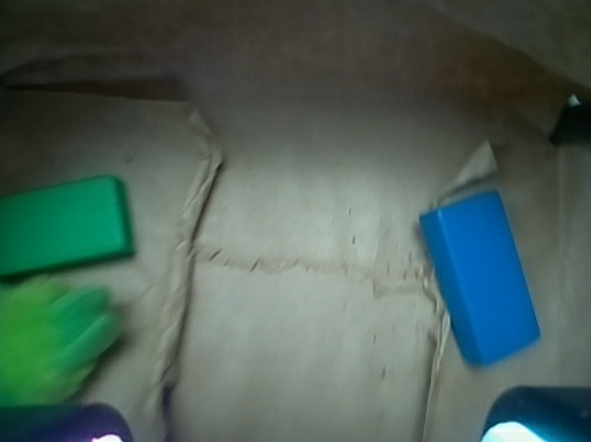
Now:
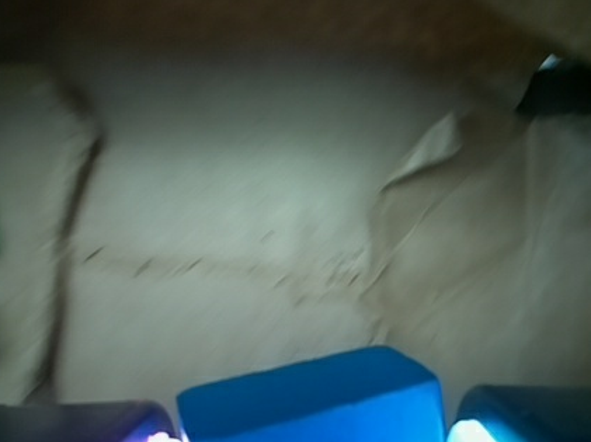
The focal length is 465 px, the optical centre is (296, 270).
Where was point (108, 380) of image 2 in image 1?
[225, 356]
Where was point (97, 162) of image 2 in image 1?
[217, 181]
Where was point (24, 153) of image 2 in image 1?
[159, 174]
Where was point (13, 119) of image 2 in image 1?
[149, 147]
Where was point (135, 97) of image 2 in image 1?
[247, 130]
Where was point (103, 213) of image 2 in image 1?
[222, 222]
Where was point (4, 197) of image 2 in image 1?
[143, 208]
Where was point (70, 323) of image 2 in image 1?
[195, 310]
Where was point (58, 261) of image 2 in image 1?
[186, 260]
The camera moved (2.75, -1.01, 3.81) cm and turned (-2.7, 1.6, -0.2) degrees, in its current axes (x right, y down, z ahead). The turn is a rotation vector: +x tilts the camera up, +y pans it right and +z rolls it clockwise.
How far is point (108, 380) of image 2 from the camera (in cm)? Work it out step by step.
In image 1: (225, 356)
Lens distortion: small
With the camera's turn undone = (225, 356) rotated by (2.7, -1.6, 0.2) degrees = (212, 334)
Parallax in x = 212 - 108 = 104 px
Pixels from centre = 212 - 296 = -84 px
Depth = (focal length * move right - pixels from centre * move ahead) / parallax = (465 * 2.75 - (-84) * 3.81) / 104 = (1278.75 - (-320.04)) / 104 = 1598.79 / 104 = 15.4 cm
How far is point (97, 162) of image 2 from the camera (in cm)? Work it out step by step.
In image 1: (217, 181)
Lens distortion: small
With the camera's turn undone = (217, 181) rotated by (2.7, -1.6, 0.2) degrees = (203, 157)
Parallax in x = 203 - 97 = 106 px
Pixels from centre = 203 - 296 = -93 px
Depth = (focal length * move right - pixels from centre * move ahead) / parallax = (465 * 2.75 - (-93) * 3.81) / 106 = (1278.75 - (-354.33)) / 106 = 1633.08 / 106 = 15.4 cm
